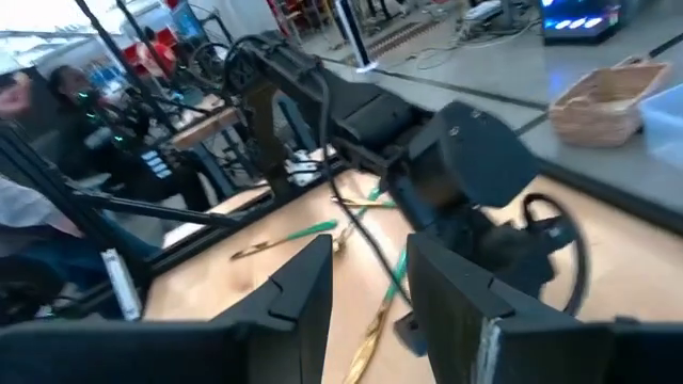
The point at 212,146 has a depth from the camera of 208.8 centimeters.
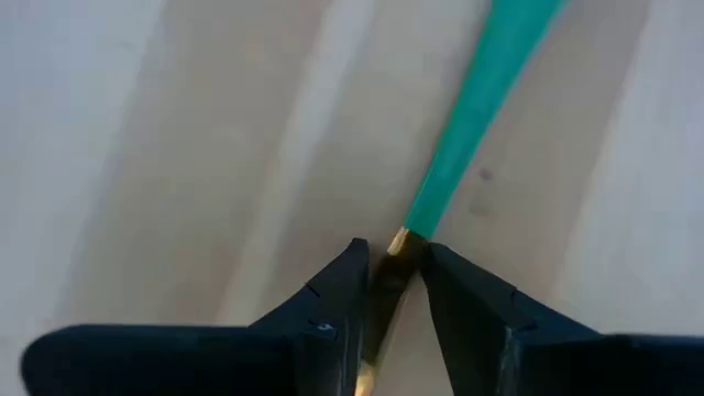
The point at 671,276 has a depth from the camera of 9.4 centimeters.
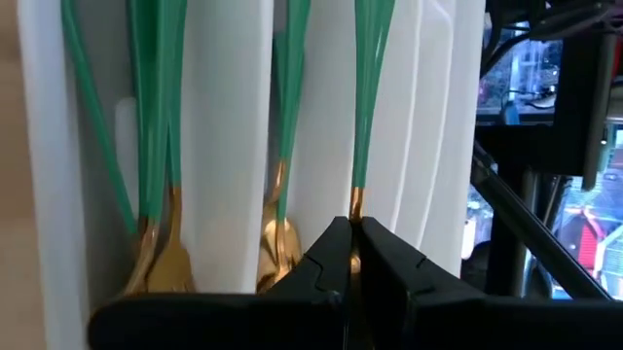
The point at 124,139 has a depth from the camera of 11.0 centimeters.
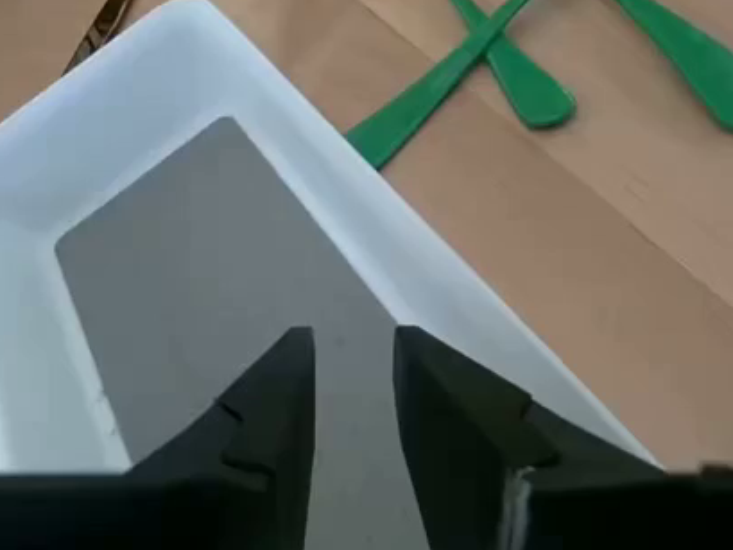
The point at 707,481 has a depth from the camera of 3.9 centimeters.
